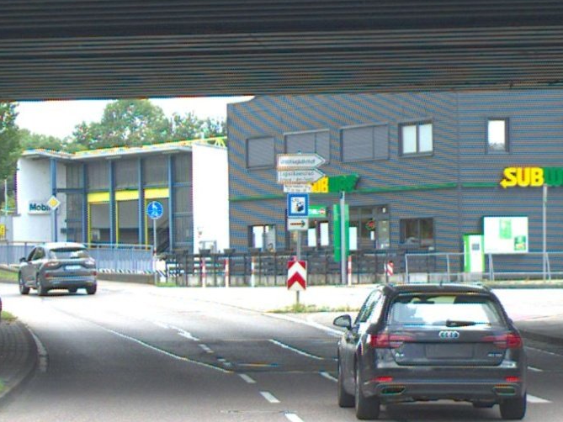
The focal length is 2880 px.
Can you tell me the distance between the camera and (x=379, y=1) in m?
40.5

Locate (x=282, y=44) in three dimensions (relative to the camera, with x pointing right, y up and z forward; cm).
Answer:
(1, 273, 4786)

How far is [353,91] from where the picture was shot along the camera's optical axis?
60432mm

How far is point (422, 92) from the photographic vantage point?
62.2 metres

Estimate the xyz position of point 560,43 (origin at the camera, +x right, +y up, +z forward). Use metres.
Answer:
(4.65, 2.78, 48.50)

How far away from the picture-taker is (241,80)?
56225 mm

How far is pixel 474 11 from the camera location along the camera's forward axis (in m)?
42.3

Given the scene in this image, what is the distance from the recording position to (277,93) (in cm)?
6158

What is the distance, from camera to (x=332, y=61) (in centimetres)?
5112

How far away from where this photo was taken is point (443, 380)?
28925 mm

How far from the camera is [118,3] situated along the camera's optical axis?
39.8 meters
